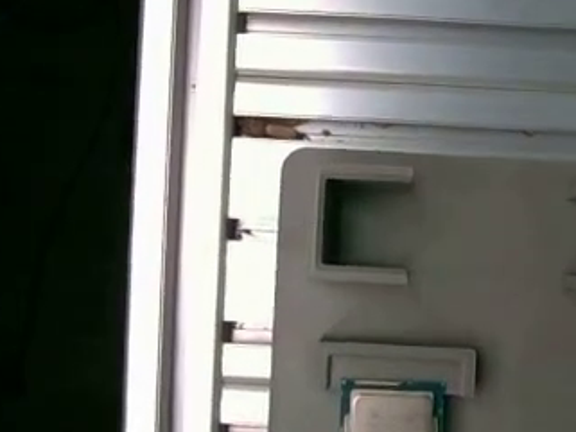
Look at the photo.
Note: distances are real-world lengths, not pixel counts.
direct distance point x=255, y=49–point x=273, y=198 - 5.8 cm
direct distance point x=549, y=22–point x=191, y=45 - 13.9 cm
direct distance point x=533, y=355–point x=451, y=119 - 9.6 cm
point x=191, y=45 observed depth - 28.6 cm
